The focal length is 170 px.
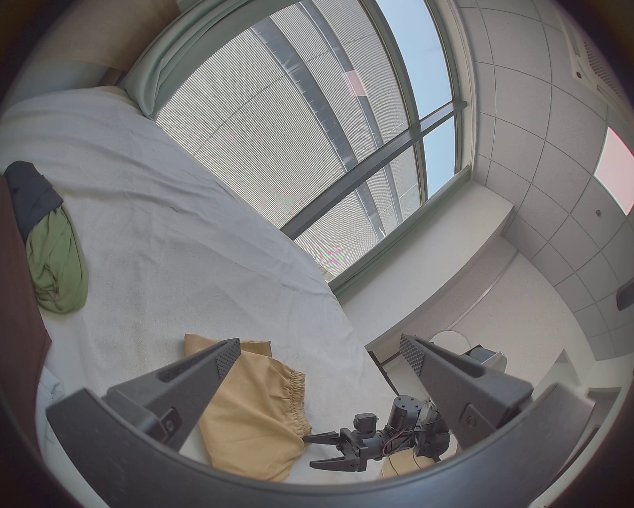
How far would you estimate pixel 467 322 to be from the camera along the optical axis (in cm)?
180.8

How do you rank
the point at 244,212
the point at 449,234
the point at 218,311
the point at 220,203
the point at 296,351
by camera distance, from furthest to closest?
the point at 449,234 → the point at 244,212 → the point at 220,203 → the point at 296,351 → the point at 218,311

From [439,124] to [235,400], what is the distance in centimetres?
235.7

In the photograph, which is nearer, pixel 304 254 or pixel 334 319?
pixel 334 319

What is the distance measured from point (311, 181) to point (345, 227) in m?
0.619

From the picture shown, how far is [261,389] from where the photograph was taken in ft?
0.833

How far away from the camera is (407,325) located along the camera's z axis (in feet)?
6.894

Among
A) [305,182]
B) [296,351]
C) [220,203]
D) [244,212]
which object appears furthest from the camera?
[305,182]

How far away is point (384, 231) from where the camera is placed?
209.1 centimetres

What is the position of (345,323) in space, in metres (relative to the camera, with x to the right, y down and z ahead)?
(0.193, 0.466, 1.089)

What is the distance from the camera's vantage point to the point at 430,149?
1.562m

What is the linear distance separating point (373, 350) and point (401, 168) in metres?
2.375

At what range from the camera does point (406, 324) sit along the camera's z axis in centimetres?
202.8

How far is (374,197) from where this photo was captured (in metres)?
1.670

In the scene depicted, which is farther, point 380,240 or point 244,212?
point 380,240

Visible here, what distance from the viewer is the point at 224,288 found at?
40.0 centimetres

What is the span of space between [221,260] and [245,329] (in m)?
0.217

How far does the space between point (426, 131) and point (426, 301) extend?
181.6 cm

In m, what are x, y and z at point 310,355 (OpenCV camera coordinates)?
(-0.020, 0.329, 0.506)

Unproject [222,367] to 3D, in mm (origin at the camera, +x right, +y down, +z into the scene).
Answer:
(-49, 59, 71)

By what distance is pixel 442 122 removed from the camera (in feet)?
4.119

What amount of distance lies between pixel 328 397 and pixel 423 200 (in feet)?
8.144
